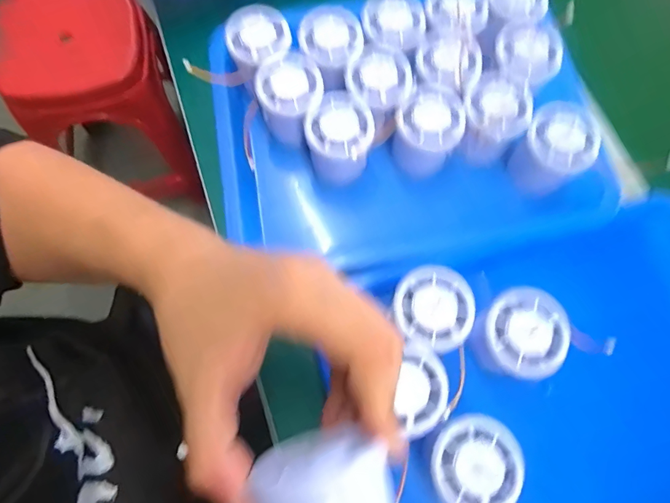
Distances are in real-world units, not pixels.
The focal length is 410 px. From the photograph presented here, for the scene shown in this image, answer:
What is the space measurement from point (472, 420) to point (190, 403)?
18.5 centimetres

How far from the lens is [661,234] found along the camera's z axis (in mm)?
344

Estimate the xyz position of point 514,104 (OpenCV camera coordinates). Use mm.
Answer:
(147, -121, 336)

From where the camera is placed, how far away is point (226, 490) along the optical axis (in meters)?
0.155

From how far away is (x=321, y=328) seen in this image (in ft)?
0.536

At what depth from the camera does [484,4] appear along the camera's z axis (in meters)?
0.365

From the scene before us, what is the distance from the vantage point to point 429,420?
268mm

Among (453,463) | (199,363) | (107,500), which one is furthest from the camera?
(107,500)

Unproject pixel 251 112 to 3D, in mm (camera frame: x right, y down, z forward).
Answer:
(-73, -121, 356)

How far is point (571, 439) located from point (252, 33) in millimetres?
447

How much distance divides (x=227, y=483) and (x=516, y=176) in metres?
0.335

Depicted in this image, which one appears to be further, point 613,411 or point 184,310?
point 613,411

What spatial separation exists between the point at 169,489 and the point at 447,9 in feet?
1.538

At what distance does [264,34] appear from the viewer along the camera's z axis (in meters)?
0.371

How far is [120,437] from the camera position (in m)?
0.320

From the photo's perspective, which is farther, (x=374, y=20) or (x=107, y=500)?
(x=374, y=20)

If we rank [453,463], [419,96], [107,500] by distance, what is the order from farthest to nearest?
[419,96] → [107,500] → [453,463]

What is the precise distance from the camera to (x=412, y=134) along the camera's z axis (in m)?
0.334

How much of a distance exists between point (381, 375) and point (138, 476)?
255 mm

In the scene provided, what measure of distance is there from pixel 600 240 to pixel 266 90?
0.318 meters

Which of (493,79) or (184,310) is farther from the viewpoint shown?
(493,79)

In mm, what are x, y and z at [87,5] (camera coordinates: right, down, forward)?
(-493, -491, 815)

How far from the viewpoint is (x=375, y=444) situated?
16.0 cm
